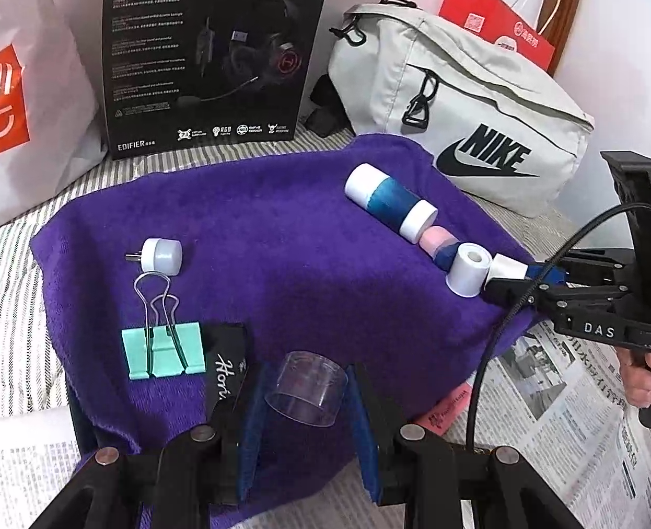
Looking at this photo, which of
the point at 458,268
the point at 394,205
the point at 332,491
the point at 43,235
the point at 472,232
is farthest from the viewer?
the point at 472,232

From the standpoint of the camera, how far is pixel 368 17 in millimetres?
289

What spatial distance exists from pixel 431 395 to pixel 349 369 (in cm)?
8.9

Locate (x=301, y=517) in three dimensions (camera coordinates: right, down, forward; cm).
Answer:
(-0.9, 11.7, 11.5)

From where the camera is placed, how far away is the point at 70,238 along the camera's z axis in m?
0.153

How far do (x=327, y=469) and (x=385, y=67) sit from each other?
0.350 meters

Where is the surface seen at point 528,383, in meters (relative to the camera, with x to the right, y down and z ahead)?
(0.157, 0.086, 0.197)

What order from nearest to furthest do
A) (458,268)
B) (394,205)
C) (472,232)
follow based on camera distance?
(458,268) → (394,205) → (472,232)

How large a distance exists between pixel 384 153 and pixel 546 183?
0.786 feet

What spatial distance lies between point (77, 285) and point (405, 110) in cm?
32.6

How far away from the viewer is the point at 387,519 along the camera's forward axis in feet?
0.394

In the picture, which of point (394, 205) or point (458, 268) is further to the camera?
point (394, 205)

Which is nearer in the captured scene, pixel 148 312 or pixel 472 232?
pixel 148 312

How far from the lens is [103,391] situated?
0.113m

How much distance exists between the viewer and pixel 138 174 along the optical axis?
0.867 feet

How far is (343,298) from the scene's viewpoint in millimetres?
206

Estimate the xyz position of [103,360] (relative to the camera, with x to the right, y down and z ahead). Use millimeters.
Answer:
(-112, 47, 128)

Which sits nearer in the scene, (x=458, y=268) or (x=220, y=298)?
(x=220, y=298)

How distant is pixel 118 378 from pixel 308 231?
0.166m

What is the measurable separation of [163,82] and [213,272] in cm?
20.0

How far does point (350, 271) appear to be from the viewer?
22.4 centimetres

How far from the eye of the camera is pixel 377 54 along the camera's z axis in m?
0.292

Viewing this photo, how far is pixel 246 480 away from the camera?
0.066 metres
